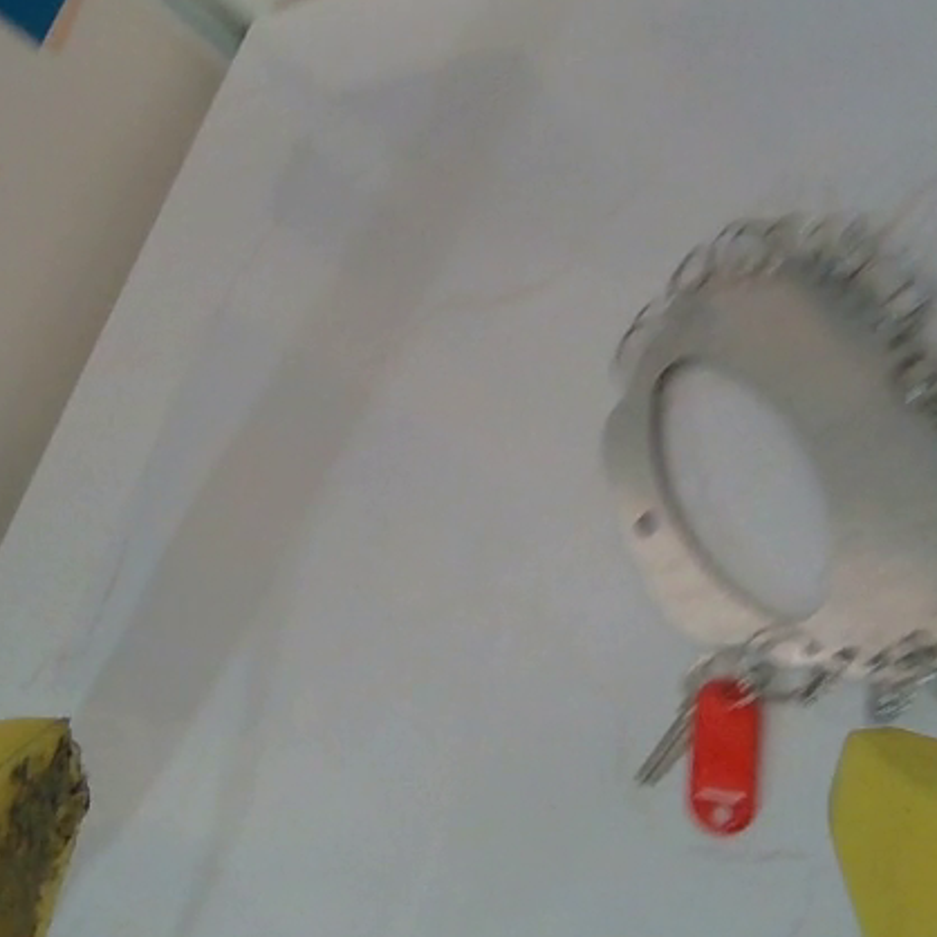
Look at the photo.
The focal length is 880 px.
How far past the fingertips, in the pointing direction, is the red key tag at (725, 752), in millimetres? Approx. 142mm.
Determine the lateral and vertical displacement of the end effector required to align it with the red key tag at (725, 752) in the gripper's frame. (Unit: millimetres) Right 88mm and down 142mm.
